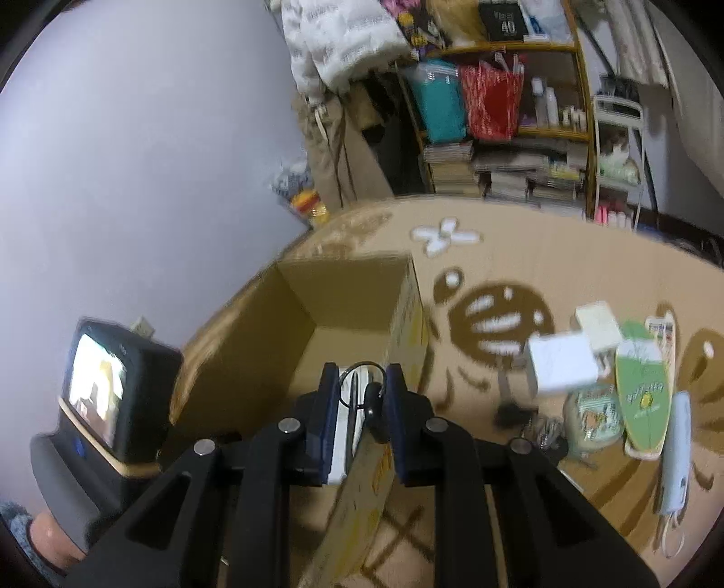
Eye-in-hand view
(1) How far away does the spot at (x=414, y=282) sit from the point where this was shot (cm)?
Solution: 20.6 cm
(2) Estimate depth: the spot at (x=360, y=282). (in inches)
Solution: 9.8 in
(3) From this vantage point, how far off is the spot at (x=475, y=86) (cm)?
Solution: 61.6 cm
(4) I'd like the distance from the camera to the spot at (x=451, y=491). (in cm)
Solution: 5.1 cm
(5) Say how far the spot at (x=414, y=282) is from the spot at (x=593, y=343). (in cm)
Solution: 17.9 cm
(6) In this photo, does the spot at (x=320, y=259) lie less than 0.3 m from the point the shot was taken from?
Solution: Yes
